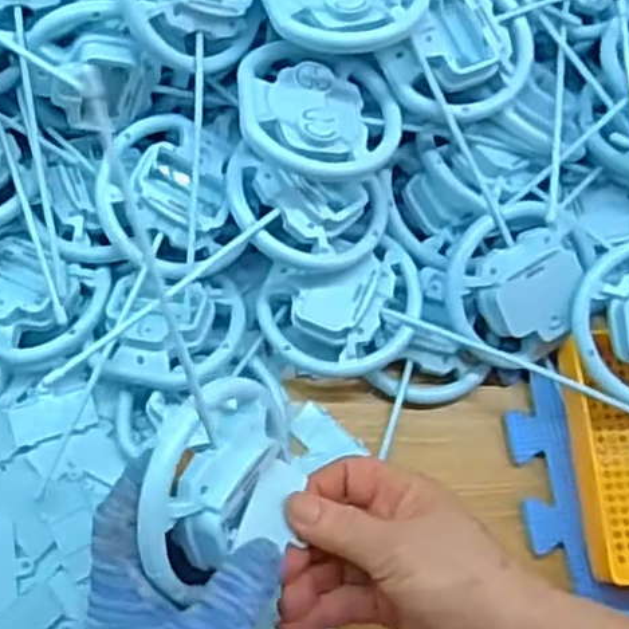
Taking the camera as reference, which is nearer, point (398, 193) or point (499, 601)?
point (499, 601)

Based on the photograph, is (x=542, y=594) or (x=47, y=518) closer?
(x=542, y=594)

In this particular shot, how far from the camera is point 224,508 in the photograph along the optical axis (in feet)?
1.261

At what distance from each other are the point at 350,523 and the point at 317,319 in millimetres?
175

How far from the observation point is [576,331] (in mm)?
556

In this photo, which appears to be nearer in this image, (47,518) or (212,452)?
(212,452)

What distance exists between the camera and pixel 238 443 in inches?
15.86

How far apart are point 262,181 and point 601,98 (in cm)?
23.6

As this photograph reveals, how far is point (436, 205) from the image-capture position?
0.586 m

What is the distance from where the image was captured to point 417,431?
1.946 feet

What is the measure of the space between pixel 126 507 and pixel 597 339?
316 millimetres

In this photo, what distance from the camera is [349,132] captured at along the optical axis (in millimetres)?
527

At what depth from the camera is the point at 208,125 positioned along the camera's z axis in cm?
57.6

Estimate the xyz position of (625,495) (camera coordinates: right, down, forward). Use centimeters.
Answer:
(19.2, 11.1, 57.2)

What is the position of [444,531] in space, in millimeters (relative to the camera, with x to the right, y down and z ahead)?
(54, 91, 384)

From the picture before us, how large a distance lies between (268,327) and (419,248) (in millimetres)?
112

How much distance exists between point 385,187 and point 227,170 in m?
0.109

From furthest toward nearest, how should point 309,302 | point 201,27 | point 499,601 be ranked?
point 309,302, point 201,27, point 499,601

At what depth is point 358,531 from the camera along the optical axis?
39.9 cm

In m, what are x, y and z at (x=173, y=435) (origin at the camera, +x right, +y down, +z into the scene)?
(-0.061, 0.052, 0.376)

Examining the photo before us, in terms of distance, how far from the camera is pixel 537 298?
1.849 feet

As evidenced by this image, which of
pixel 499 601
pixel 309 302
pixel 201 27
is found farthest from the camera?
pixel 309 302

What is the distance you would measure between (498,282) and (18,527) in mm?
328
